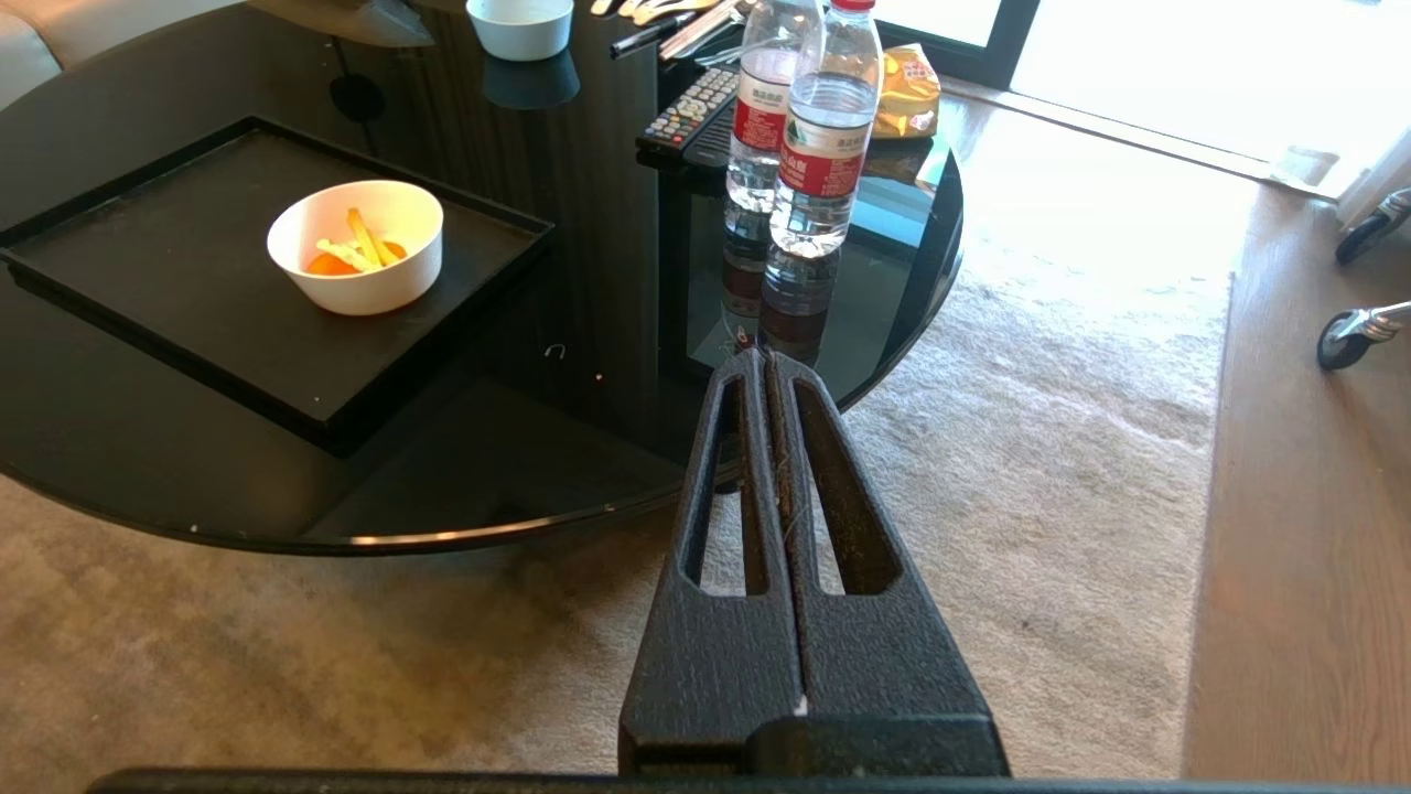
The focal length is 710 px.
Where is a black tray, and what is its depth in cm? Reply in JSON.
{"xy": [144, 255], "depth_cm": 55.3}
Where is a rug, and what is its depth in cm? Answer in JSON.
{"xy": [193, 654], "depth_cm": 77.2}
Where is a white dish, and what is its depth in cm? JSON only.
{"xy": [404, 213], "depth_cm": 54.8}
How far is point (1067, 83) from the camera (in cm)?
181.3
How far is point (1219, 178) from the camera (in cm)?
158.7
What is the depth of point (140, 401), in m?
0.456
